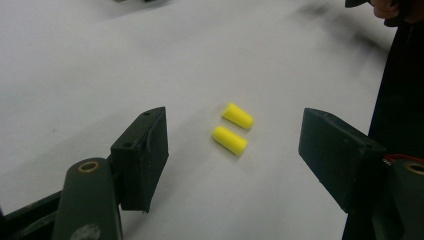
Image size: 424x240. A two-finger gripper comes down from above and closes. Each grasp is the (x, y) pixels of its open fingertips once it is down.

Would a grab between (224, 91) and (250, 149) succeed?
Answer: No

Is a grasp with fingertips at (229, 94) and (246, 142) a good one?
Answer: No

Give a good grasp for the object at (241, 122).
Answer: [[209, 99], [263, 138]]

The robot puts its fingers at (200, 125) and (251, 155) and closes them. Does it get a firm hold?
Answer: Yes

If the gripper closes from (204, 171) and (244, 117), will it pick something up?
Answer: No

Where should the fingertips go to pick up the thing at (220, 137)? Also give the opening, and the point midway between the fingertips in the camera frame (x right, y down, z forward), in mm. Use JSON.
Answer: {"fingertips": [[187, 130], [261, 151]], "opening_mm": 59, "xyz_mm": [10, 16, 159]}

